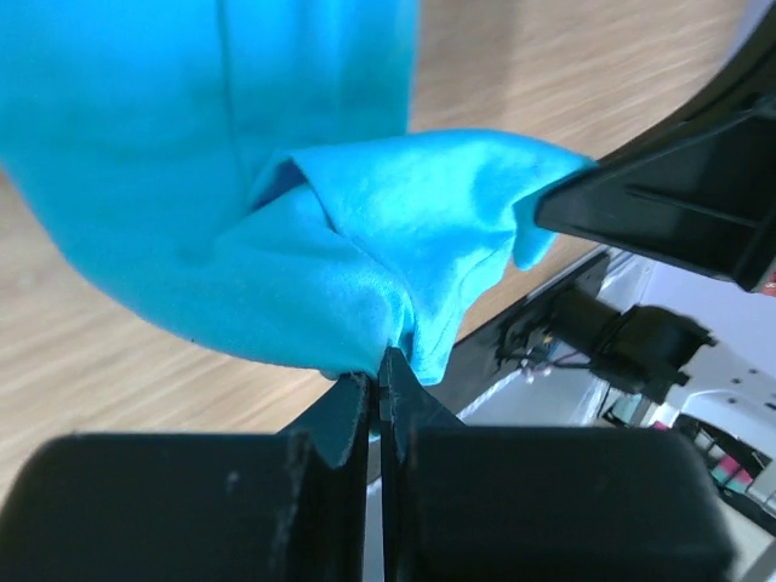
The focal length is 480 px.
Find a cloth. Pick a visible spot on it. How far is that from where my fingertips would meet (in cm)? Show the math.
Where the fingertips would meet: pixel (378, 352), depth ≈ 14.9 cm
Cloth: pixel (211, 154), depth ≈ 19.8 cm
Forward = object depth - fingertip depth = 19.8 - 14.9 = 4.9 cm
Right of the fingertips ≈ -7.1 cm
Down from the fingertips ≈ -7.6 cm
Straight-line distance = √(forward² + right² + down²) = √(4.9² + (-7.1)² + (-7.6)²) = 11.5 cm
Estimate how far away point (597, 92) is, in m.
0.384
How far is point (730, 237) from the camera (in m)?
0.189
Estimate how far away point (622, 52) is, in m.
0.381
